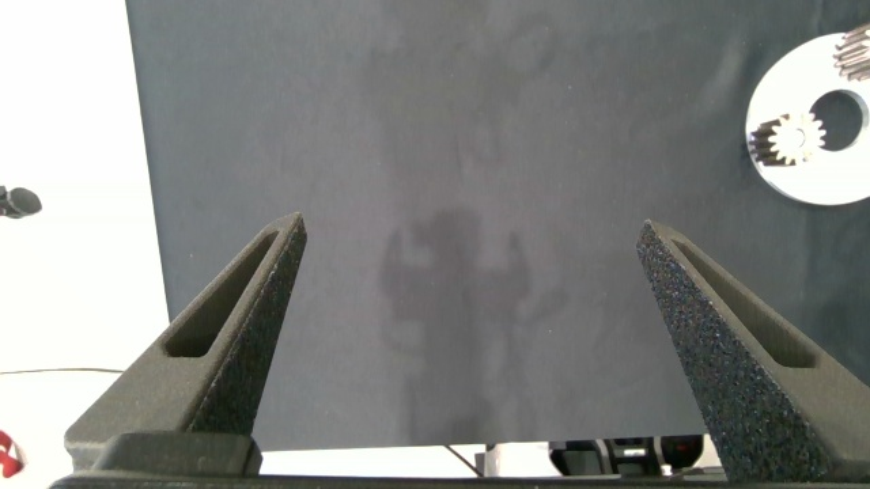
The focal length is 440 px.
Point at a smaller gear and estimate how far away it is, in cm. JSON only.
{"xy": [790, 136], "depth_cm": 35.2}
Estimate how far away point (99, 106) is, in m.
0.41
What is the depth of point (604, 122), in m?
0.39
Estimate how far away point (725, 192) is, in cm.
39.1
